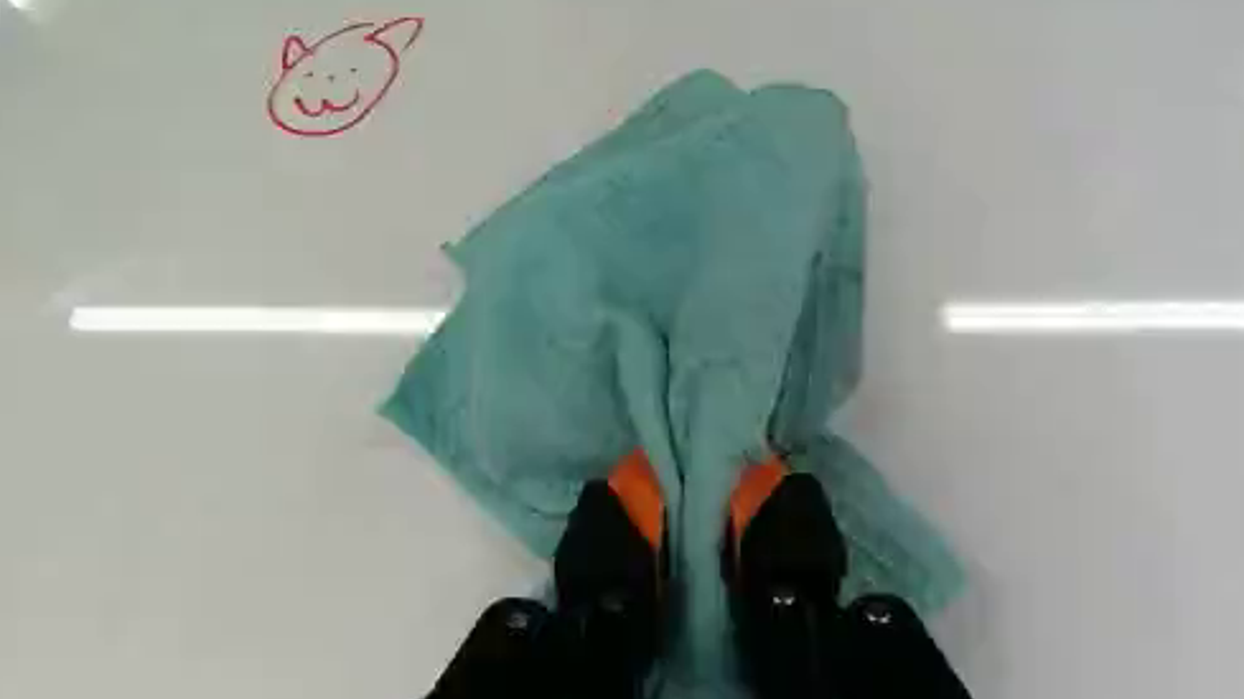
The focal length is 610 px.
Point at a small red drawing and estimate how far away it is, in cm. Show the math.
Location: (331, 80)
Opposite edges: (270, 89), (399, 72)
Span in the image = √((399 − 270)² + (89 − 72)²) = 130 px
True span ≈ 6.3 cm
Depth = focal length × true span ÷ span in the image = 610 × 6.3 ÷ 130 = 29.6 cm
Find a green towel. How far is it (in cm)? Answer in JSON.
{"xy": [660, 301], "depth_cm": 15.7}
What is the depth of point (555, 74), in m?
0.274
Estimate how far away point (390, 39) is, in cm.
28.9
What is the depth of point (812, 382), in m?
0.169
